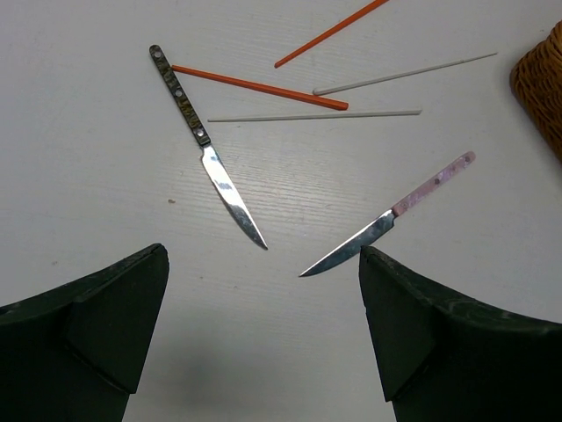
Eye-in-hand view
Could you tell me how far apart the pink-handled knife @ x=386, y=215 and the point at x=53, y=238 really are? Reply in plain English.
distance from the pink-handled knife @ x=386, y=215 to the point at x=53, y=238 is roughly 329 millimetres

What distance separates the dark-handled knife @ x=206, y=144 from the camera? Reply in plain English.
Seen from the camera, the dark-handled knife @ x=206, y=144 lies at a depth of 347 millimetres.

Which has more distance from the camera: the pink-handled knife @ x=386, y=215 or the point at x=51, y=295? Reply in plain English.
Given the point at x=51, y=295 and the pink-handled knife @ x=386, y=215, the farther one from the lens is the pink-handled knife @ x=386, y=215.

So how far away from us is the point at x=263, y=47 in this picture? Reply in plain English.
As far as I can tell, the point at x=263, y=47 is 369 millimetres from the camera.

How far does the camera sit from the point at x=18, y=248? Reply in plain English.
The camera sees the point at x=18, y=248 at a depth of 317 millimetres.

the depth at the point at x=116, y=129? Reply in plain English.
The distance between the camera and the point at x=116, y=129 comes out to 340 millimetres.

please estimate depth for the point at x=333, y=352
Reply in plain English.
The picture puts the point at x=333, y=352 at a depth of 338 millimetres.

